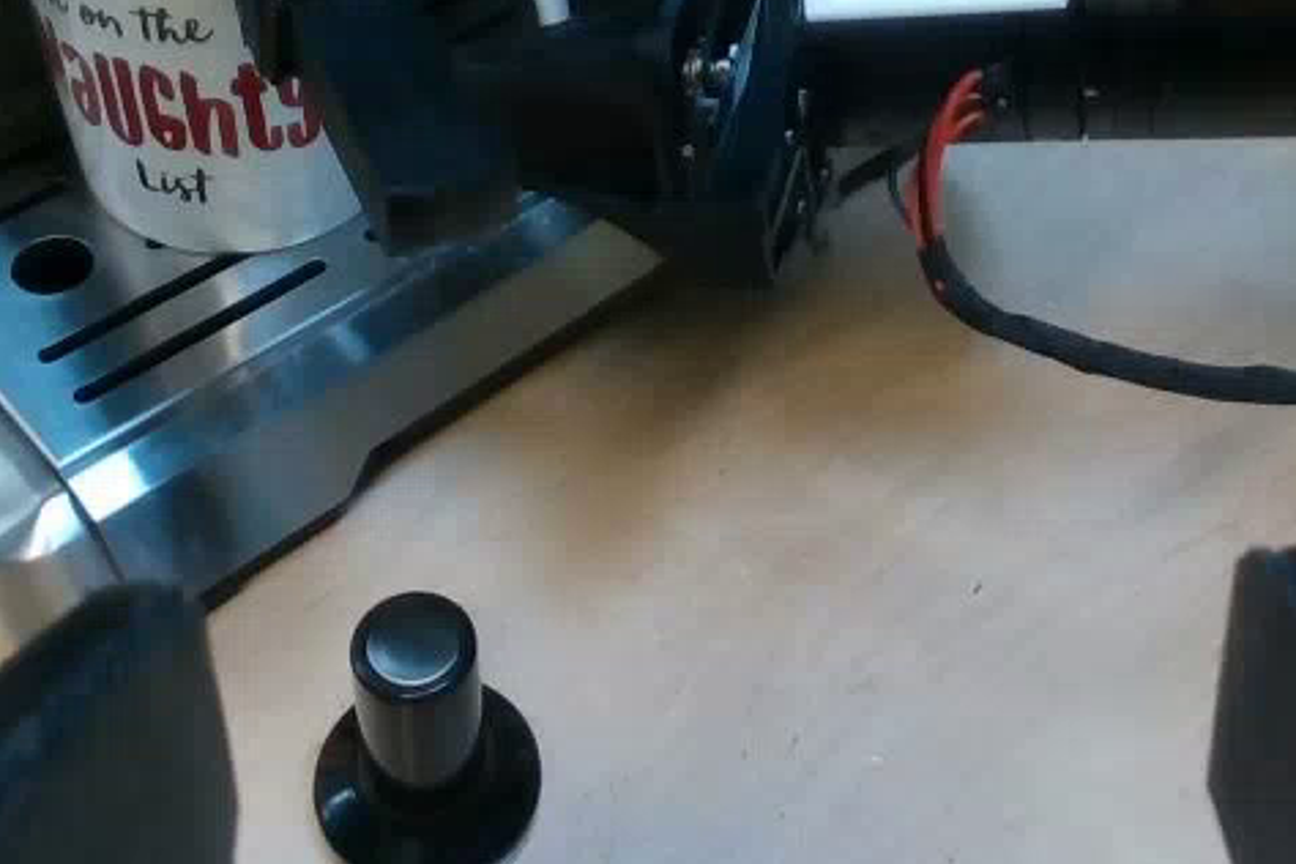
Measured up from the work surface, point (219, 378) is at 2 inches.
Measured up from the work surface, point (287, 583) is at 0 inches.
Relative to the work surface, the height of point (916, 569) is 0 inches.
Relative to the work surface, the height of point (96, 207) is 2 inches.
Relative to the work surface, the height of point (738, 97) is 6 inches.
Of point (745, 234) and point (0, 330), point (0, 330) is lower.
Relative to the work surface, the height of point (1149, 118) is 5 inches.
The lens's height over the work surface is 14 inches.
